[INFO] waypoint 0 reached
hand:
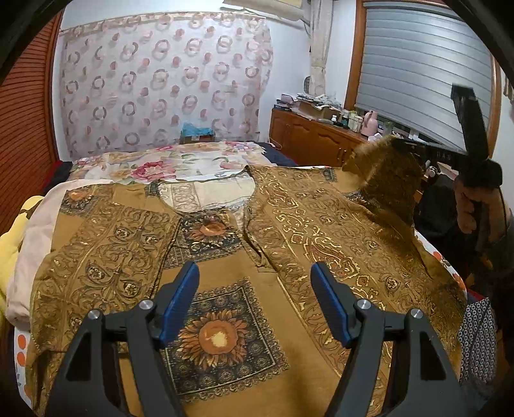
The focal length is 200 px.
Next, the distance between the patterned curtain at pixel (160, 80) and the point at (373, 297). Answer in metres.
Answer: That's roughly 2.107 metres.
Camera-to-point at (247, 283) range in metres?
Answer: Looks like 0.184 metres.
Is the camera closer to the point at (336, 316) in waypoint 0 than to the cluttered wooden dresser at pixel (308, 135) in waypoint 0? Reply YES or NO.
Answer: YES
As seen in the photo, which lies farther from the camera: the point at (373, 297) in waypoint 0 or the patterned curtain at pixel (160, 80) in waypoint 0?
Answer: The patterned curtain at pixel (160, 80) in waypoint 0 is further.
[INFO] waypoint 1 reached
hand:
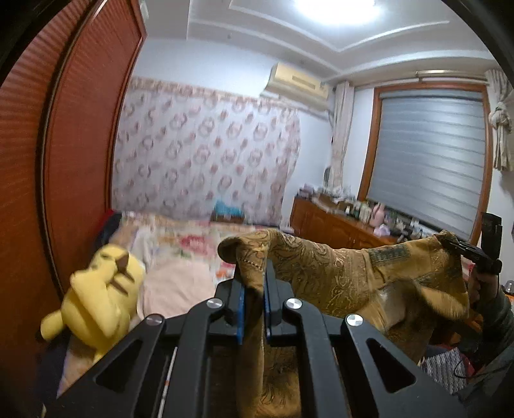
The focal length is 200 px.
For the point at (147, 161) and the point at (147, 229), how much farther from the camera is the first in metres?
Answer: The gap is 0.659 metres.
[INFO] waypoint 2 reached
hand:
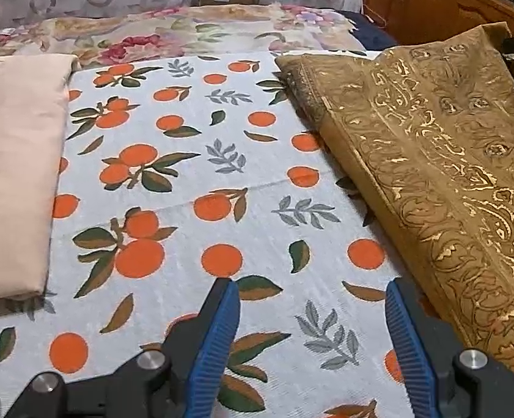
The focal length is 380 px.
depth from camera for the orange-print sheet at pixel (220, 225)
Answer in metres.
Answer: Depth: 0.213 metres.
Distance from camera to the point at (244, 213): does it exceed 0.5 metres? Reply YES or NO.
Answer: NO
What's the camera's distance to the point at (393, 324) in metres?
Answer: Maybe 0.104 metres.
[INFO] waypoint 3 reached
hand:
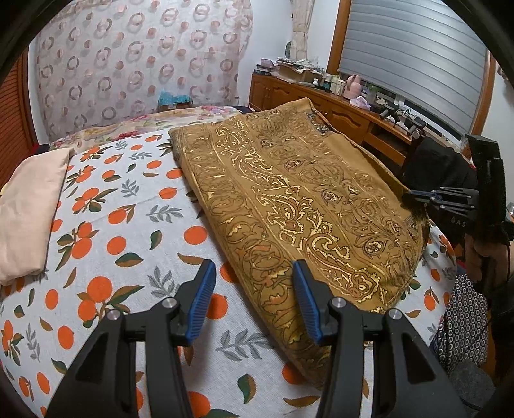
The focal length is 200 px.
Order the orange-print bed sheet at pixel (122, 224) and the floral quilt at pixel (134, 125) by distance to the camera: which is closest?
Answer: Looks like the orange-print bed sheet.
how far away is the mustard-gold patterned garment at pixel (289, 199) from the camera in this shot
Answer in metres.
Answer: About 0.205 metres.
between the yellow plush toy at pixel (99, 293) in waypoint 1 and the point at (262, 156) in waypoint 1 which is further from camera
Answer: I think the point at (262, 156) in waypoint 1.
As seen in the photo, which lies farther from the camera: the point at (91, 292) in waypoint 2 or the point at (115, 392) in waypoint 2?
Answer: That would be the point at (91, 292) in waypoint 2.
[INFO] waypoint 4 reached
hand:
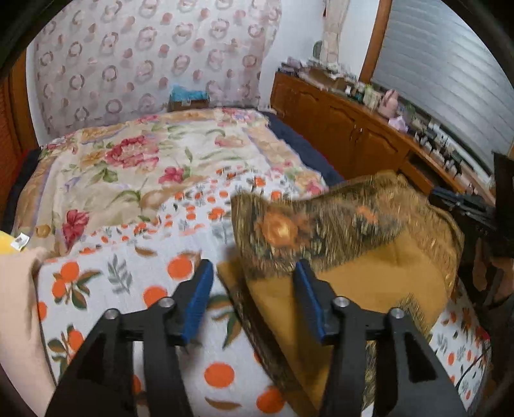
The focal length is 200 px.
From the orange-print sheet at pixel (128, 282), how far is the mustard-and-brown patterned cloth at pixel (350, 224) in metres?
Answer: Around 0.199 metres, point to point.
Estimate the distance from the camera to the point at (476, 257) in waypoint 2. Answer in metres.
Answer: About 0.172 metres from the camera.
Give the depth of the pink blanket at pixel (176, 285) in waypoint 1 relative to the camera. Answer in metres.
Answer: Looks like 0.428 metres.
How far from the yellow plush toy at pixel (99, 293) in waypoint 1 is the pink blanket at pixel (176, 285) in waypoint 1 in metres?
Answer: About 0.238 metres.
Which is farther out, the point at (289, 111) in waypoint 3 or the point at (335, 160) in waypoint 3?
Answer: The point at (289, 111) in waypoint 3 is the farther one.
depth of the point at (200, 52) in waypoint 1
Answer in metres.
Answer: Maybe 1.651 metres.
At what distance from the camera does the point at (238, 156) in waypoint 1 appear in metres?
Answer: Estimated at 2.217 metres.
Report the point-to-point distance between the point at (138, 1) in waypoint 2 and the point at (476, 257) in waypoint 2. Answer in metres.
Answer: Around 2.060 metres, point to point.
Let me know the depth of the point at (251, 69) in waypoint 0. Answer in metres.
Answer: Roughly 1.673 metres from the viewpoint.
